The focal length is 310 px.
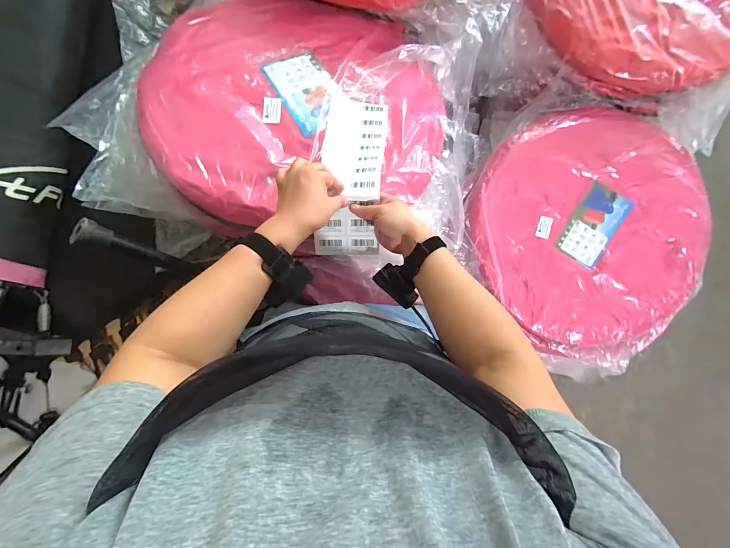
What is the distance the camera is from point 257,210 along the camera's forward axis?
0.483 m

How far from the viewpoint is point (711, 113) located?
0.711 metres

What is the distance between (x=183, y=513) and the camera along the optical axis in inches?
6.10

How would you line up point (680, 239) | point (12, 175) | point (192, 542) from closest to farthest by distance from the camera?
point (192, 542)
point (12, 175)
point (680, 239)

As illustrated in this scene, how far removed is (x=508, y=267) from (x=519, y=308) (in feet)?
0.327

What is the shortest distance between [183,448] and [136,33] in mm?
994

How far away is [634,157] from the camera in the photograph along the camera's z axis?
715mm

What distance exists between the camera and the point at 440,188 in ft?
1.806

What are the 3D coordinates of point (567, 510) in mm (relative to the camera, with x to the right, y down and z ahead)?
(122, 142, 186)

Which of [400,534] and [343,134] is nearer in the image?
[400,534]

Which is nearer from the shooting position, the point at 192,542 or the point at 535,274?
the point at 192,542

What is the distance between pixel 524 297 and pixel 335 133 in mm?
560

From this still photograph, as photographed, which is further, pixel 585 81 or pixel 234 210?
pixel 585 81

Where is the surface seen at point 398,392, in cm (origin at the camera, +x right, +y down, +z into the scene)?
(2.5, 8.8, 23.3)

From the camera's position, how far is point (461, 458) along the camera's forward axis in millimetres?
192

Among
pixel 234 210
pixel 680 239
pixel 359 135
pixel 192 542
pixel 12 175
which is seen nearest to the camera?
pixel 192 542

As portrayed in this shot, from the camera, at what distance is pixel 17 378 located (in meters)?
0.707

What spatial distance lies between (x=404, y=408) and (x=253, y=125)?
1.703ft

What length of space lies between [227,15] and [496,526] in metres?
0.857

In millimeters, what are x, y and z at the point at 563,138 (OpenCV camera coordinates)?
(459, -313, 717)

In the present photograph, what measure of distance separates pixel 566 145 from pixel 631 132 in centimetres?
15.8

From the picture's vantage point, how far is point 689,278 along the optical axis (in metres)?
0.746

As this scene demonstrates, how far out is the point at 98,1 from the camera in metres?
0.713
